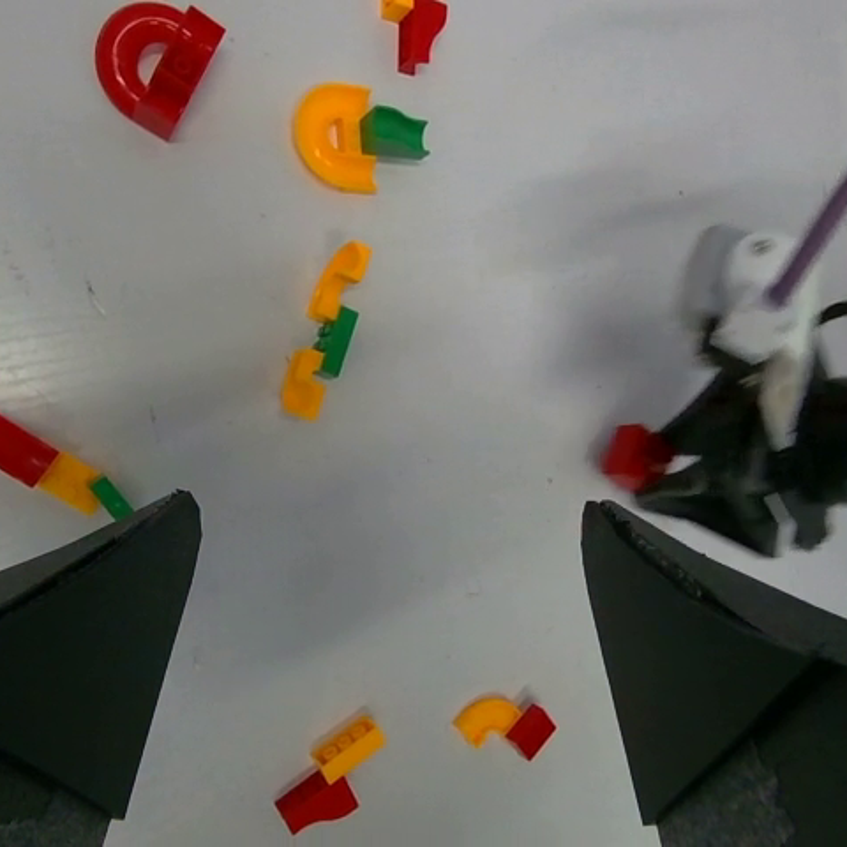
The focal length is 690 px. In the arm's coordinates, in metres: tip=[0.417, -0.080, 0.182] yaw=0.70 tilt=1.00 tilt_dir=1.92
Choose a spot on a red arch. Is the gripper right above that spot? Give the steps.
Red arch: pixel (157, 66)
Where the gripper would land: (219, 476)
Error right in the picture ≈ -0.032 m
Error up in the picture ≈ 0.163 m
Picture right, in the arm's axes = (cos(yaw), sin(yaw)) = (cos(0.70), sin(0.70)) = (0.765, 0.644)
Picture up, in the arm's axes = (-sin(yaw), cos(yaw)) = (-0.644, 0.765)
Move = error right · picture right + error up · picture up = -0.032 · (0.765, 0.644) + 0.163 · (-0.644, 0.765) = (-0.129, 0.104) m
Target = tip + move = (0.417, -0.080) + (-0.129, 0.104) = (0.288, 0.024) m
Distance to move = √((-0.129)² + 0.104²) = 0.166 m
Lined up (within 0.02 m)? 0.166 ≥ 0.02, so no
